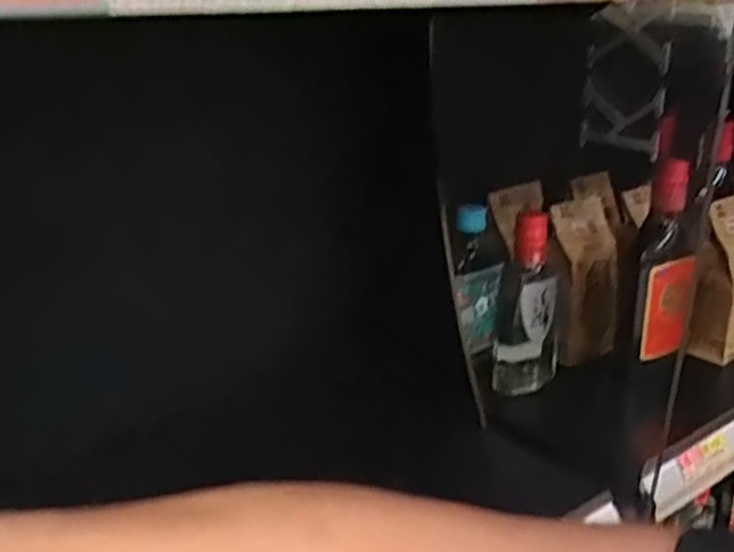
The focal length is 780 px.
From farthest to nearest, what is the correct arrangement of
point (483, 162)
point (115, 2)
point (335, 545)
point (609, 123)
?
point (483, 162)
point (609, 123)
point (335, 545)
point (115, 2)

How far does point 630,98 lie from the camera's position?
0.497m

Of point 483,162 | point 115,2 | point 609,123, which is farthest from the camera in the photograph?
point 483,162

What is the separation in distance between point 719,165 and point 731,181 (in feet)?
0.072

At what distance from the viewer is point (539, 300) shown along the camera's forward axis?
0.656 metres

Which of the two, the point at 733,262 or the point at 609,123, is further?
the point at 733,262

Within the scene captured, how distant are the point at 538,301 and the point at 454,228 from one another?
10.3cm

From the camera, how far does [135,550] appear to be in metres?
0.296

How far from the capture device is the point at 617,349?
72.1 cm

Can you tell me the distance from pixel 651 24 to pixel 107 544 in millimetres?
389

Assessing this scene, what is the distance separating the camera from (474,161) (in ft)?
2.646

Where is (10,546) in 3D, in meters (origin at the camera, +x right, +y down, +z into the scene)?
(-0.138, 0.105, 0.301)

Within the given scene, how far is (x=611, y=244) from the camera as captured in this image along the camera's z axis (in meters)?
0.729

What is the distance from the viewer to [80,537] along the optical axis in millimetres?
301

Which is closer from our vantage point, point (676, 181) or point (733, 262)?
point (676, 181)

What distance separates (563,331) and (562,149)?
0.562ft

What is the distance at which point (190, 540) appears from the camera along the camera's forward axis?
0.964ft

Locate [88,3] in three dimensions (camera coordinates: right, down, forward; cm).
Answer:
(-8.2, -8.0, 22.8)

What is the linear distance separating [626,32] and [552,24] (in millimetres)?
65

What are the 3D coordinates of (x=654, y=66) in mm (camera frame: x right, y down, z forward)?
(167, -121, 452)

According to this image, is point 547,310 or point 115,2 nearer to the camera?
point 115,2

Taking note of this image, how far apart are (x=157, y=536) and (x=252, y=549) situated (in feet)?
0.125

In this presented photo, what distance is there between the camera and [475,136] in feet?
2.552
